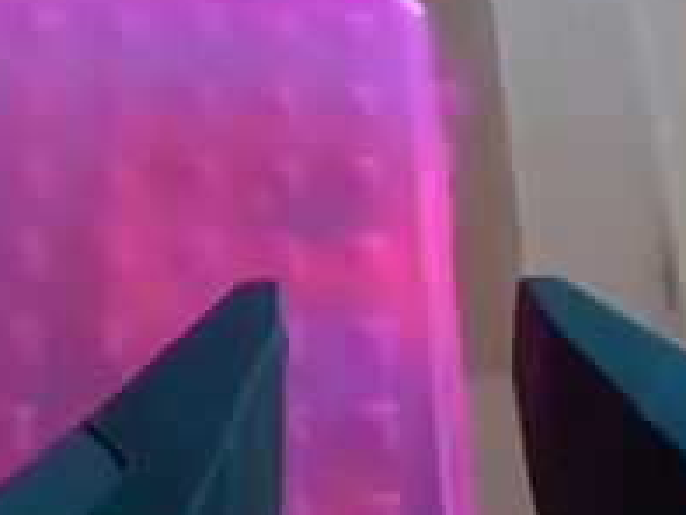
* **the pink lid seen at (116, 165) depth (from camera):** 23 centimetres
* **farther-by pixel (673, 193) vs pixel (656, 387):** 24 centimetres
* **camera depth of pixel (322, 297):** 23 centimetres
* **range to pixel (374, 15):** 25 centimetres
